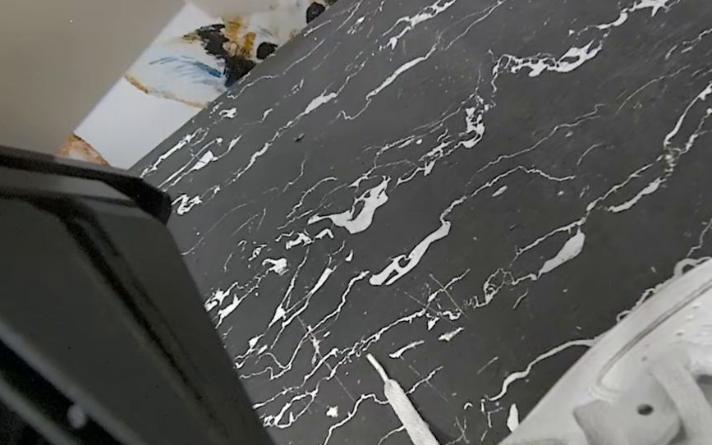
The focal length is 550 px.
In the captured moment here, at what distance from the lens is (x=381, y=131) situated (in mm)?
372

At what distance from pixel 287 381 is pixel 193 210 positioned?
18.9 centimetres

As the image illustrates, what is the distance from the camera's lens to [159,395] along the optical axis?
8.3 centimetres

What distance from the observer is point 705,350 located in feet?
0.441

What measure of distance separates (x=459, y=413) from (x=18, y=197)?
186mm

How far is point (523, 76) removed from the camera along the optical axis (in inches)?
12.92

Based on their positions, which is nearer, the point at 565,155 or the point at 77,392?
the point at 77,392

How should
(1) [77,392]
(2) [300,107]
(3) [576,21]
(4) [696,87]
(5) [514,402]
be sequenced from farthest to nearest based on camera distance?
(2) [300,107] → (3) [576,21] → (4) [696,87] → (5) [514,402] → (1) [77,392]

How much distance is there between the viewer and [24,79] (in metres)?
0.105

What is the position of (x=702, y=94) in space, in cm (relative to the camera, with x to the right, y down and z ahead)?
(17.1, -5.9, 25.2)

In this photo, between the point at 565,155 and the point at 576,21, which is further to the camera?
the point at 576,21

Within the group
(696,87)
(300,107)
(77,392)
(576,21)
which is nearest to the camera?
(77,392)

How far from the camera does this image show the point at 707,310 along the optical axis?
148mm

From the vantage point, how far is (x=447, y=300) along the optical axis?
0.269 m

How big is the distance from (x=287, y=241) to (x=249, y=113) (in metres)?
0.159

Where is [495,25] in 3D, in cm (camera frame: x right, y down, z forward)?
(9.6, -12.3, 37.0)

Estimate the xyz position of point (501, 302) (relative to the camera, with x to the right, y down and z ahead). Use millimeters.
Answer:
(69, 36, 251)

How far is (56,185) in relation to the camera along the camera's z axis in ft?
0.340

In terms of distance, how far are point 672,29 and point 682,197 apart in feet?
0.351

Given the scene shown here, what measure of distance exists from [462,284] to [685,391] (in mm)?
147

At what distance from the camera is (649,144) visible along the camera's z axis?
0.253 m

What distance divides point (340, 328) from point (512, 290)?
96 millimetres

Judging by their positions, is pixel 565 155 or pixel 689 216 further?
pixel 565 155
